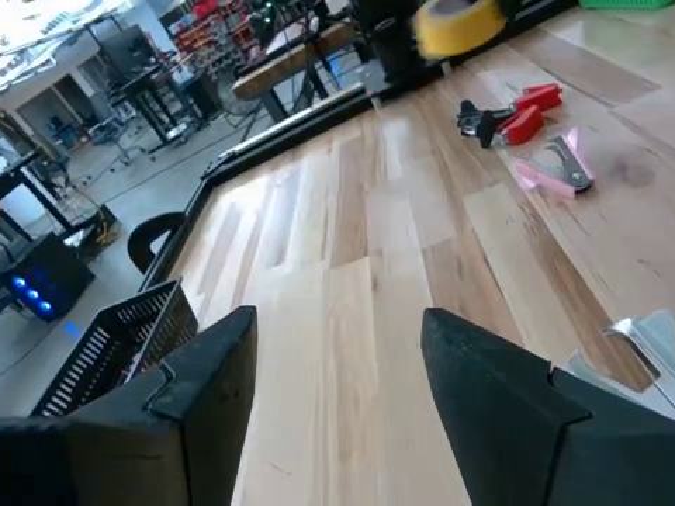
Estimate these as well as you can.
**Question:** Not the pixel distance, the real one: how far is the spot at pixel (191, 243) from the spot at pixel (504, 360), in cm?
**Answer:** 59 cm

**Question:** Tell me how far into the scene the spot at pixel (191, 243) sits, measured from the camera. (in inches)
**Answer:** 24 in

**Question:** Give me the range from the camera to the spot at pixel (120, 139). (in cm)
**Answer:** 484 cm

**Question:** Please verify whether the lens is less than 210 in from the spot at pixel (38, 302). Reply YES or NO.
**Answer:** YES

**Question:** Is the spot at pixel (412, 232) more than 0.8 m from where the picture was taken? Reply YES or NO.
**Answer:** NO

